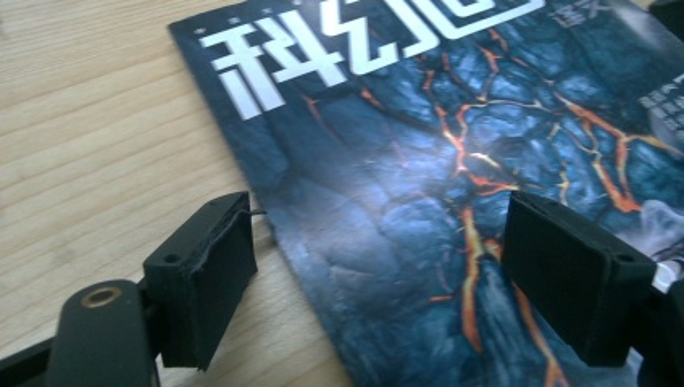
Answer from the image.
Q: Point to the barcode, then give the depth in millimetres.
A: I can't find the barcode in this picture.
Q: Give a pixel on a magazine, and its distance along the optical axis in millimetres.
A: x=436, y=152, 118 mm
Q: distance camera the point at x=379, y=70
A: Looks like 130 mm.
